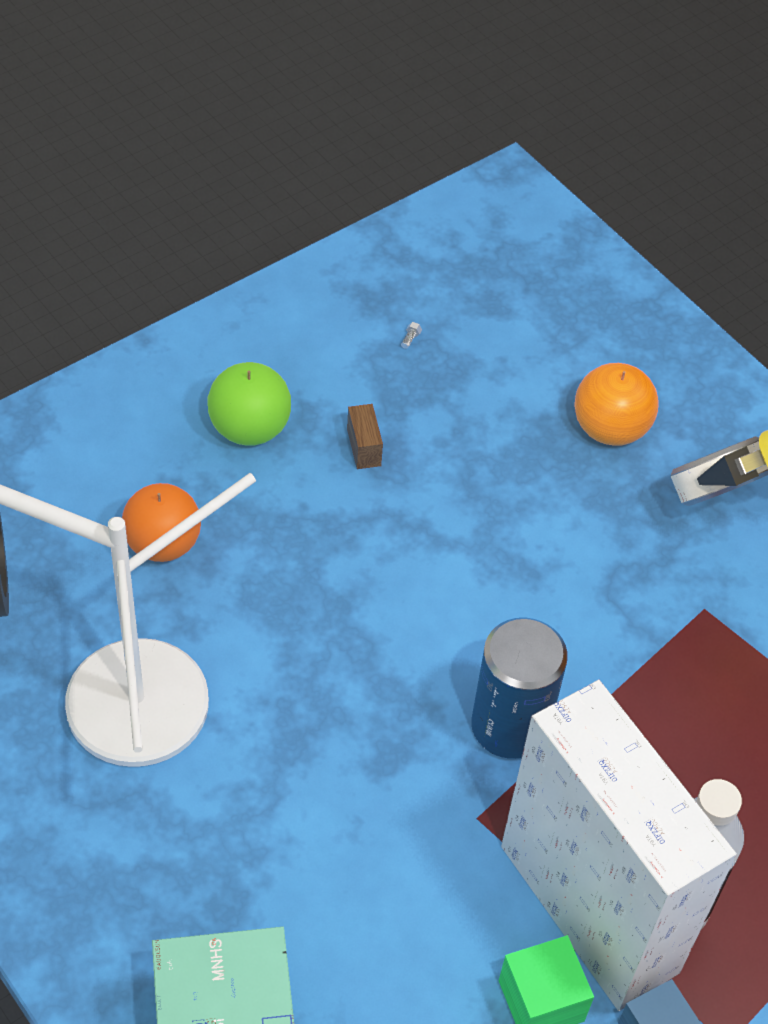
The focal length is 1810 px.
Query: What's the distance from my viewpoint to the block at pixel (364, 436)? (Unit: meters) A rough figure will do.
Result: 1.7 m
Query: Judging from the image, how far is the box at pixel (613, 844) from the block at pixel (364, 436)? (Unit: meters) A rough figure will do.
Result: 0.5 m
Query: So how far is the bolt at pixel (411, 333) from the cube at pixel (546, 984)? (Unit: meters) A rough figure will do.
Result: 0.7 m
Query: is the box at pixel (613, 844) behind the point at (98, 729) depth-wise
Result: nope
